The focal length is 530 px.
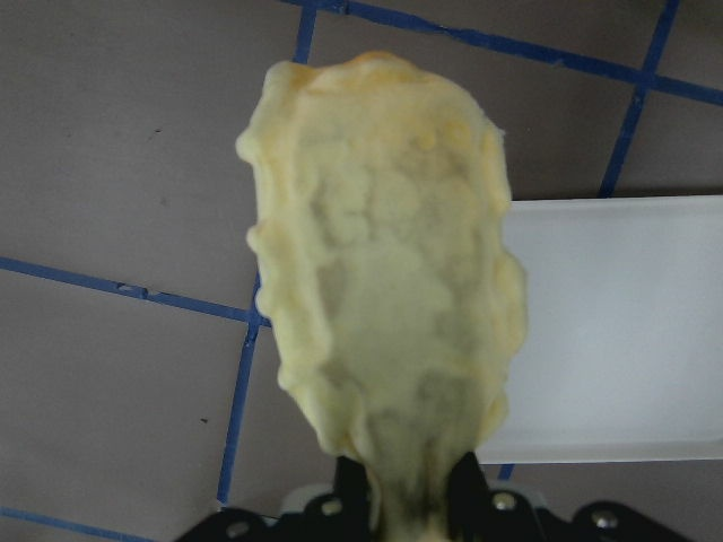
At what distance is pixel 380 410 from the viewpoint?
0.123 meters

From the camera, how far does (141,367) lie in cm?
43.5

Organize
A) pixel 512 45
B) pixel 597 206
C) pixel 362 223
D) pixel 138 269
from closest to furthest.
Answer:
1. pixel 362 223
2. pixel 512 45
3. pixel 597 206
4. pixel 138 269

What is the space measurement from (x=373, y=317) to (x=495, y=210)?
0.131 ft

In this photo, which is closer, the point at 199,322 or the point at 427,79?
the point at 427,79

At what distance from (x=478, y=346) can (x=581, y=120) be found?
0.303m

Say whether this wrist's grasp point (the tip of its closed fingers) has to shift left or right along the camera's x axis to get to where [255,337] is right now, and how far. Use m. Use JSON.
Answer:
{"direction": "left", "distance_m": 0.099}

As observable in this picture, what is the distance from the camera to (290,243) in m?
0.124

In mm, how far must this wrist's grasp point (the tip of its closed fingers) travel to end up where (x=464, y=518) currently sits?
44

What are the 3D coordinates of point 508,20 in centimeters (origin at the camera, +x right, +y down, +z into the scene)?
(9.8, -16.9, 35.4)

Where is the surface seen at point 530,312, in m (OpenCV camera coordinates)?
(0.130, 0.032, 0.411)

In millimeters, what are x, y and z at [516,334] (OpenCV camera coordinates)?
(39, 16, 134)

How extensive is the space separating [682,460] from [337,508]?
448 mm

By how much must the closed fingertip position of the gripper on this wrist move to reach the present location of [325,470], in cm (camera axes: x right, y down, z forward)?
(-4.5, 11.6, 29.7)

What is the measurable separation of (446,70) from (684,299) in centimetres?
25.2

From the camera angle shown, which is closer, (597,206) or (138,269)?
(597,206)

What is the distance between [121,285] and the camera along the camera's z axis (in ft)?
1.362

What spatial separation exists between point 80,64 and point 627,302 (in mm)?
439

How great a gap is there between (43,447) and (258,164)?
18.02 inches

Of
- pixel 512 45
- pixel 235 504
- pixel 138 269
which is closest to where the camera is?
pixel 512 45

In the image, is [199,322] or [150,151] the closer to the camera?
[150,151]

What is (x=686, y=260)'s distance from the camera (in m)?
0.395

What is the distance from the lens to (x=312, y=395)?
0.123m

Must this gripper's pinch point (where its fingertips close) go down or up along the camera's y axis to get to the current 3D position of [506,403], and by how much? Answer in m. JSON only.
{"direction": "up", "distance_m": 0.024}

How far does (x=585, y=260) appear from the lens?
0.397m

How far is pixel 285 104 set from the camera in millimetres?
127

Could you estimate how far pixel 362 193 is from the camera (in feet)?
0.401
